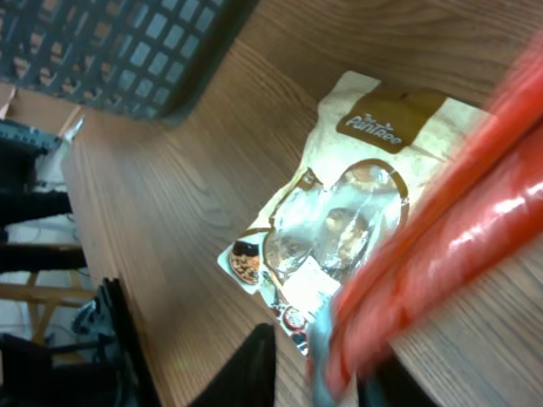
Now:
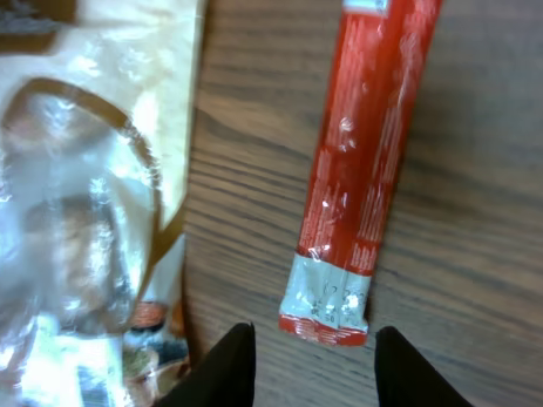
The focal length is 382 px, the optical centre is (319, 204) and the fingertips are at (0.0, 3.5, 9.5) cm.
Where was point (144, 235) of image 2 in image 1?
[379, 247]
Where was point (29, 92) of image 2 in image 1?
[375, 163]
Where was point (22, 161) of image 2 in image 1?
[347, 186]
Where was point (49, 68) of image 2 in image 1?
[388, 158]
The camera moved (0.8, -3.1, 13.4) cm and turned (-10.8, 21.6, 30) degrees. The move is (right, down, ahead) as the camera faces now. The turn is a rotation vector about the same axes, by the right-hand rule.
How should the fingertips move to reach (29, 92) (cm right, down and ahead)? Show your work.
Match in image 1: (375, 163)
Lens distortion: small
With the camera's turn undone = (375, 163) rotated by (10.8, -21.6, -30) degrees = (184, 103)
Shift in x = 184 - 29 = 155 px
Pixels from centre = 184 - 319 = -135 px
Depth = (focal length × move right - pixels from centre × move ahead) / shift = (382 × 0.8 - (-135) × 13.4) / 155 = (305.6 - (-1809)) / 155 = 2114.6 / 155 = 13.6 cm
Right of the camera = (x - centre x) × depth / focal length = (29 - 319) × 13.6 / 382 = -10.3 cm
Down from the camera = (y - centre y) × depth / focal length = (92 - 204) × 13.6 / 382 = -4.0 cm
From the fingertips = (right, down, depth) - fingertips = (-10.3, -4.0, 13.6) - (0.0, 3.5, 9.5) = (-10.3, -7.5, 4.1) cm
Between the fingers? no
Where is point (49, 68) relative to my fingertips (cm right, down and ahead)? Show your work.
Match in image 1: (388, 158)
Lens distortion: small
With the camera's turn undone = (388, 158) rotated by (10.8, -21.6, -30) degrees = (194, 91)
Shift in x = 194 - 49 = 145 px
Pixels from centre = 194 - 319 = -125 px
Depth = (focal length × move right - pixels from centre × move ahead) / shift = (382 × 0.8 - (-125) × 13.4) / 145 = (305.6 - (-1675)) / 145 = 1980.6 / 145 = 13.7 cm
Right of the camera = (x - centre x) × depth / focal length = (49 - 319) × 13.7 / 382 = -9.7 cm
Down from the camera = (y - centre y) × depth / focal length = (68 - 204) × 13.7 / 382 = -4.9 cm
From the fingertips = (right, down, depth) - fingertips = (-9.7, -4.9, 13.7) - (0.0, 3.5, 9.5) = (-9.7, -8.4, 4.2) cm
Between the fingers? no
